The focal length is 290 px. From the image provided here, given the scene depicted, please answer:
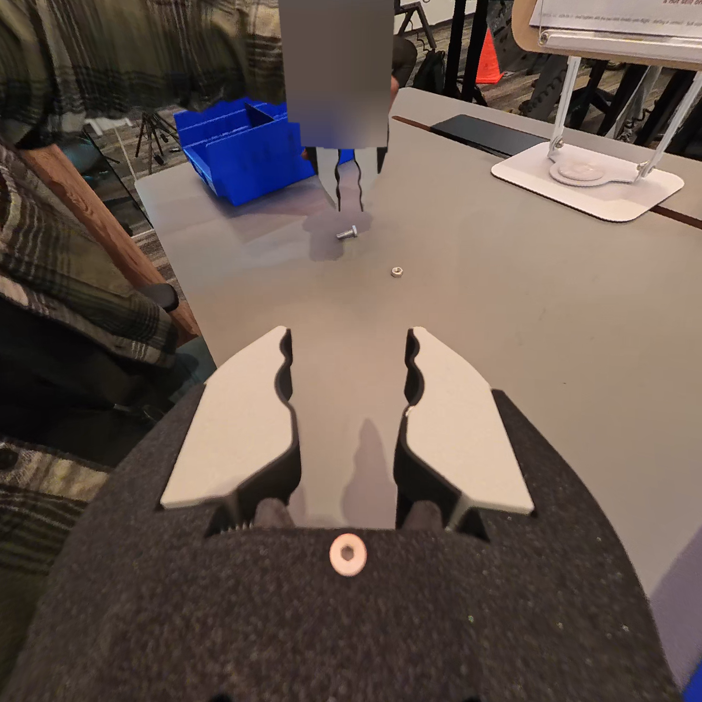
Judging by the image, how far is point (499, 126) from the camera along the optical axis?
0.61 m

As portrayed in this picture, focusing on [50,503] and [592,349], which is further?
[592,349]

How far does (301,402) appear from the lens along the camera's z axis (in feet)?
0.93

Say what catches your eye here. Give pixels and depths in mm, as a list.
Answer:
- silver hex nut [397,271]: 380 mm
- grey desk [532,342]: 298 mm

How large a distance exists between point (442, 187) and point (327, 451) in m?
0.46

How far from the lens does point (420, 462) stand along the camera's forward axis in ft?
0.23

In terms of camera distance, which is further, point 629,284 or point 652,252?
point 652,252

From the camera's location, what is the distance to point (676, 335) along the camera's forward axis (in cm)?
28.4

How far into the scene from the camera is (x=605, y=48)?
0.34 meters

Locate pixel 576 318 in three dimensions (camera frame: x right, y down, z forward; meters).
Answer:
(0.236, -0.034, 0.309)

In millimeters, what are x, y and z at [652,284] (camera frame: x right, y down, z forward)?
(331, -73, 324)

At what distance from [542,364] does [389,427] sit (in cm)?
16.0

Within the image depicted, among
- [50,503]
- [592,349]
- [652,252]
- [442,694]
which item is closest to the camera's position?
[442,694]

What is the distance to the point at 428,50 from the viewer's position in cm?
395.3

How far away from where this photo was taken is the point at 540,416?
253mm

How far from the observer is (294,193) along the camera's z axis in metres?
0.53

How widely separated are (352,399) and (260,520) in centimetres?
22.6

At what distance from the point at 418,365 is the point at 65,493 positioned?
0.915 ft
